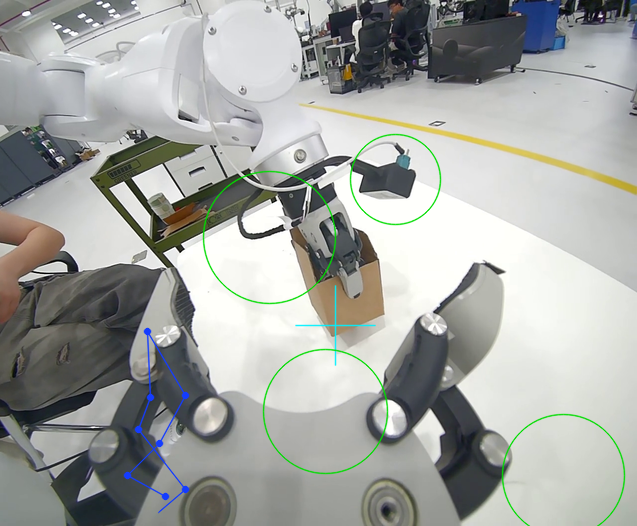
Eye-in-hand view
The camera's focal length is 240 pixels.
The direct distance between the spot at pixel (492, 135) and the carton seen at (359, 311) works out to 232 centimetres.
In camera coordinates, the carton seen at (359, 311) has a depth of 30 centimetres.
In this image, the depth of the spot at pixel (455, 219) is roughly 43 centimetres.
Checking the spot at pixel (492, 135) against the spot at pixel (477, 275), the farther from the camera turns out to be the spot at pixel (492, 135).
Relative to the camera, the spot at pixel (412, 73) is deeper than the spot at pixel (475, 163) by 211 centimetres.
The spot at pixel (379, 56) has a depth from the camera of 331 centimetres.
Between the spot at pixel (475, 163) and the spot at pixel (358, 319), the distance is 184 centimetres.
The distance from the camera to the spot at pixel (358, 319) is 31 centimetres.
